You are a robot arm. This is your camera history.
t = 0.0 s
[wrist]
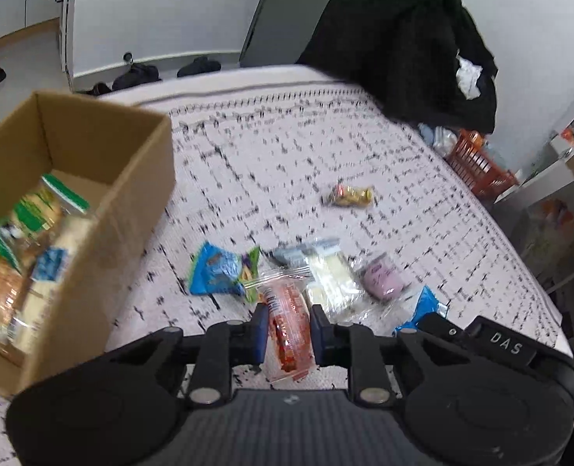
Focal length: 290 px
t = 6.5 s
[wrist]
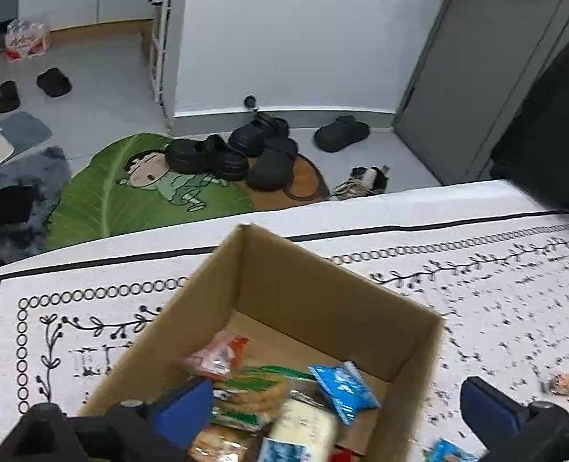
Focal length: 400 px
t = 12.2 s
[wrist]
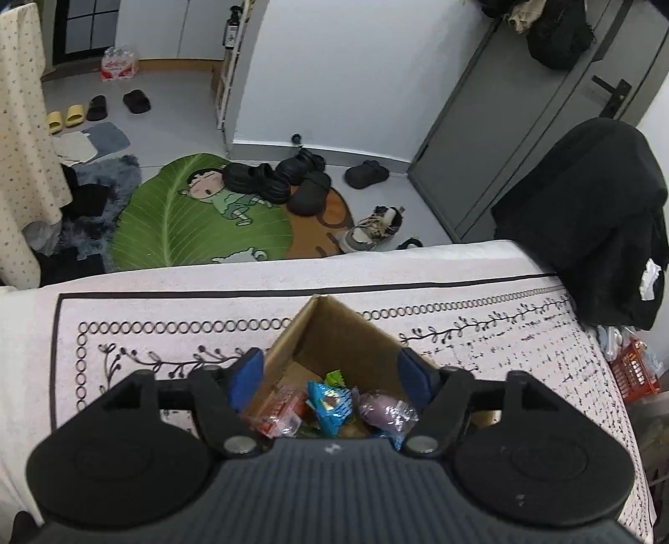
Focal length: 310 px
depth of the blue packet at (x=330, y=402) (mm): 204
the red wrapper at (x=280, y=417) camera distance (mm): 184
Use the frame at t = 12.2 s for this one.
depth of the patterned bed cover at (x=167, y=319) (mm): 234
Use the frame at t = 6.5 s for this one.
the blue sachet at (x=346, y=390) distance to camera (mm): 239
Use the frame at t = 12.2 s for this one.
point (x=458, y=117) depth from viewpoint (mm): 1168
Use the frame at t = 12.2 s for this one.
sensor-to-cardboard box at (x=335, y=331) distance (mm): 208
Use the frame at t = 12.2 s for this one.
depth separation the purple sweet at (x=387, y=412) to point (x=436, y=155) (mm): 1116
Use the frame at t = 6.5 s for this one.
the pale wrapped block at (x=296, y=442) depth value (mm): 216
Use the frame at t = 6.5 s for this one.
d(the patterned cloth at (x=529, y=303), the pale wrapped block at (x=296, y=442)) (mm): 306
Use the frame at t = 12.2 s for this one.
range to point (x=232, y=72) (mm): 1017
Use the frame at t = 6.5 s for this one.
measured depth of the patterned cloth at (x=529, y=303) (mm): 369
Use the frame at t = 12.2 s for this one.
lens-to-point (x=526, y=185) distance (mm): 588
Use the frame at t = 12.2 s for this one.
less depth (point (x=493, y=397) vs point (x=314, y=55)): point (x=493, y=397)
